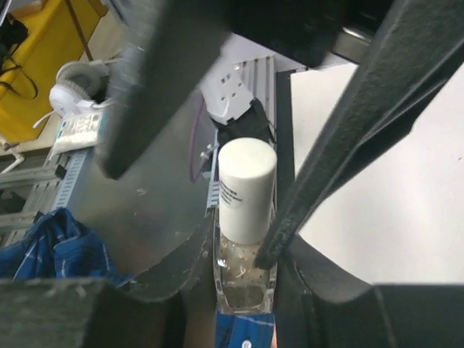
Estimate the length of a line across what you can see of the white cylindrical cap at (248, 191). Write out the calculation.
True span ≈ 1.5 cm
Edge pixels: (220, 191), (272, 191)
Apparent span = 272 - 220 = 52 px
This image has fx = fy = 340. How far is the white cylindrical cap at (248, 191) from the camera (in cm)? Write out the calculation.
Distance = focal length · true span / apparent span = 340 · 1.5 / 52 = 9.8 cm
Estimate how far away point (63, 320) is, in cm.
3.2
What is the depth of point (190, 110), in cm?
79.5
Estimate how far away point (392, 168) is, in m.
0.57
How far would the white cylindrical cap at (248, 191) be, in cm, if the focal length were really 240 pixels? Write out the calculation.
Distance = focal length · true span / apparent span = 240 · 1.5 / 52 = 6.9 cm
